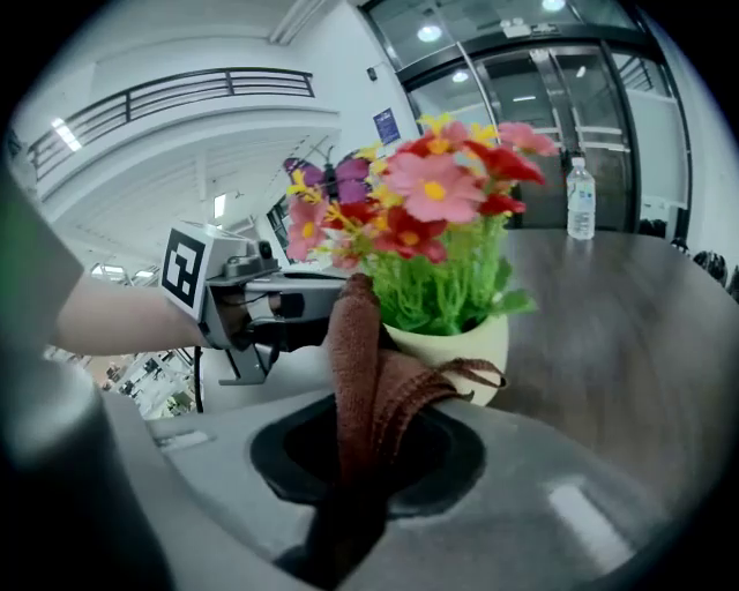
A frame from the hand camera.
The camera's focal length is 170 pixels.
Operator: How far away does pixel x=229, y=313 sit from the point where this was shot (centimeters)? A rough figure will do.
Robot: 13cm.
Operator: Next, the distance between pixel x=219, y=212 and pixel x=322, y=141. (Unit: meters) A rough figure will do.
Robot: 2.56m.
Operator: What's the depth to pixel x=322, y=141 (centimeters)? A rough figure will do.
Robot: 230cm.
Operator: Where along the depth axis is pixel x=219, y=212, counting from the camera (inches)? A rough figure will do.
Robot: 109in.
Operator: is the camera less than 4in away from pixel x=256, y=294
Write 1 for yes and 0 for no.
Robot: 0
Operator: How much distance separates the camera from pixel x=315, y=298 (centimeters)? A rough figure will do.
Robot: 14cm.
